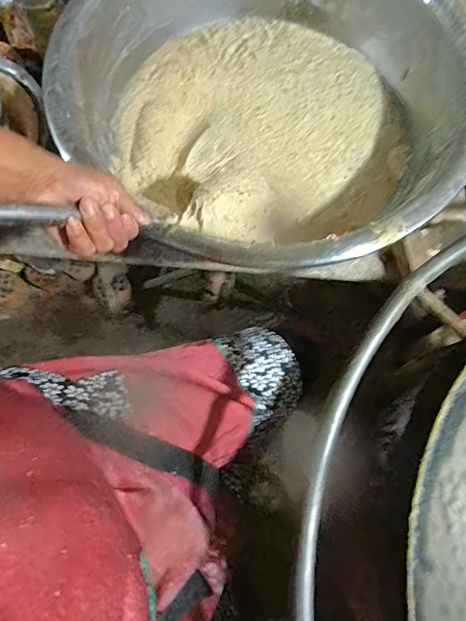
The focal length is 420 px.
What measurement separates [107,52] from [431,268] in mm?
583

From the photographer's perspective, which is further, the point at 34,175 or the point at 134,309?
the point at 134,309

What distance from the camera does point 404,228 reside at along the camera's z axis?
0.492 meters

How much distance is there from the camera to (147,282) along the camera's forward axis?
1.257 m

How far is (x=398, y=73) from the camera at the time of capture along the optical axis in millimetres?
687

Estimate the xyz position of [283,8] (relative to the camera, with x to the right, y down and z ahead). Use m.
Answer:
(0.093, -0.555, 0.729)

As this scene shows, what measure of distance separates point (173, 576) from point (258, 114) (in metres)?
0.646

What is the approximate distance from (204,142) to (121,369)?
1.317 feet

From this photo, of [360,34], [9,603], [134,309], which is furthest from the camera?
[134,309]

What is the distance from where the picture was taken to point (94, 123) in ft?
2.030

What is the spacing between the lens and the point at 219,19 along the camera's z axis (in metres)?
0.729

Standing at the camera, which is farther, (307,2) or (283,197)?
(307,2)

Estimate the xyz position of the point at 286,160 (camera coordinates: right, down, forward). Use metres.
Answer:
(0.087, -0.245, 0.669)

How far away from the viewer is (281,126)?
686mm

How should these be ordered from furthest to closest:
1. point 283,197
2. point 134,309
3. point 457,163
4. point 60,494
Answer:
point 134,309 → point 283,197 → point 457,163 → point 60,494

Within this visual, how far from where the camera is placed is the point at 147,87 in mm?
706

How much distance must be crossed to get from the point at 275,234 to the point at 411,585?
1.420ft

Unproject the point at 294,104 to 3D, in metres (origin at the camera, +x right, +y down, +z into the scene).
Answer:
(0.104, -0.354, 0.696)

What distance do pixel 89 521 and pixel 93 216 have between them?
0.819ft

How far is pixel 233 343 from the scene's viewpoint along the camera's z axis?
59.7cm

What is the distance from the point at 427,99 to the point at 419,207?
26.9cm

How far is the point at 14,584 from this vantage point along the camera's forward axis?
0.507ft
